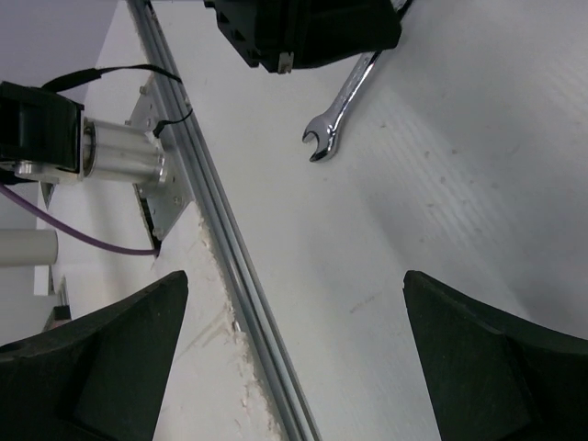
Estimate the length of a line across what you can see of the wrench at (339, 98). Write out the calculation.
Actual size ≈ 7.1 cm
Endpoints: (311, 161), (355, 64)
Size in the image = sqrt((355 - 311)^2 + (161 - 64)^2) = 107 px
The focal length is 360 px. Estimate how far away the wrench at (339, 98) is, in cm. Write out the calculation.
Depth = focal length * actual size / size in the image = 360 * 7.1 / 107 = 23.9 cm
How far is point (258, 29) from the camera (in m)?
0.141
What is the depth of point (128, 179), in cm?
41.5
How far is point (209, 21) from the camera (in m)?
0.377
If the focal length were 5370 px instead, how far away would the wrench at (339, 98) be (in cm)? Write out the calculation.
Depth = focal length * actual size / size in the image = 5370 * 7.1 / 107 = 356.3 cm
